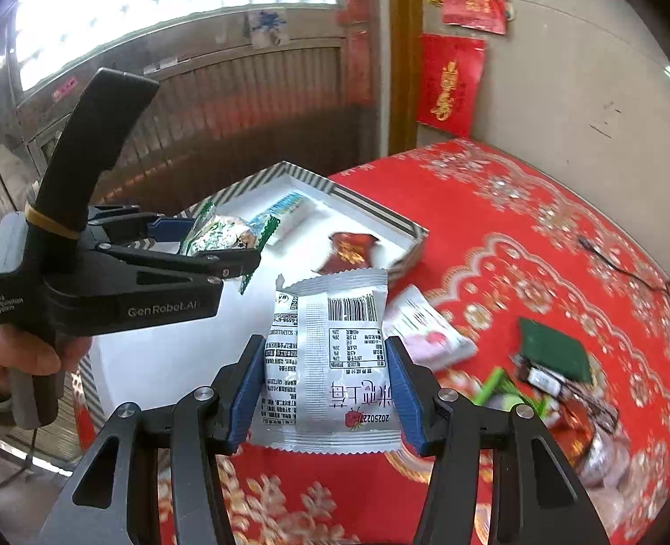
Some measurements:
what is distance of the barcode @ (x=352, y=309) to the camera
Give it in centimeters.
11.8cm
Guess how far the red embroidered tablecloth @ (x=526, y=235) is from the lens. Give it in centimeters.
28.9cm
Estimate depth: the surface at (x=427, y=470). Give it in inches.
5.4in
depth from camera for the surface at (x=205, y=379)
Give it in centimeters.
18.3cm
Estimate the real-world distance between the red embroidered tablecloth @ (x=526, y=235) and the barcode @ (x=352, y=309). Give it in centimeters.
30.4cm
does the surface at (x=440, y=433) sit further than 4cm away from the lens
yes
